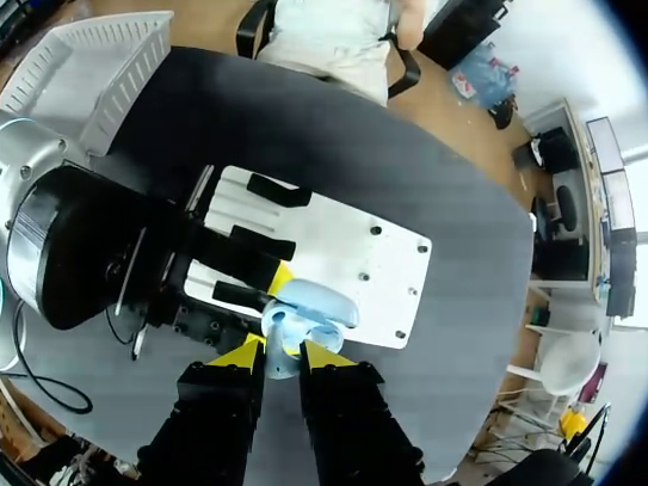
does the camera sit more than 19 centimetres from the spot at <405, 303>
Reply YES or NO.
YES
